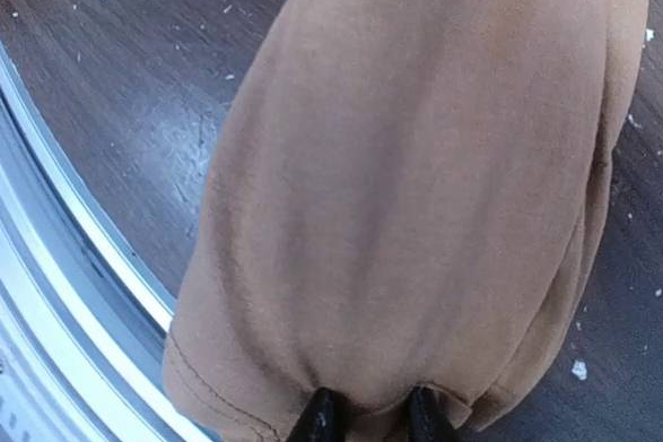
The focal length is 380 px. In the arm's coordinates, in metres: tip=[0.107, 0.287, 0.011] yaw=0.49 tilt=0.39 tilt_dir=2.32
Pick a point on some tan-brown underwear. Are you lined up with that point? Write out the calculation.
Tan-brown underwear: pixel (404, 206)
Going straight down, the gripper lands at: (372, 406)
Offset right in the picture: about 0.008 m
Offset up in the picture: about 0.053 m
Picture right, in the arm's axes = (cos(yaw), sin(yaw)) = (cos(0.49), sin(0.49)) = (0.882, 0.471)
Picture up, in the arm's axes = (-sin(yaw), cos(yaw)) = (-0.471, 0.882)
Move = offset right * picture right + offset up * picture up = 0.008 * (0.882, 0.471) + 0.053 * (-0.471, 0.882) = (-0.018, 0.051) m
Target = tip + move = (0.107, 0.287) + (-0.018, 0.051) = (0.089, 0.338) m
Length of the move = sqrt((-0.018)^2 + 0.051^2) = 0.054 m
Lined up (within 0.02 m)? 0.054 >= 0.02, so no
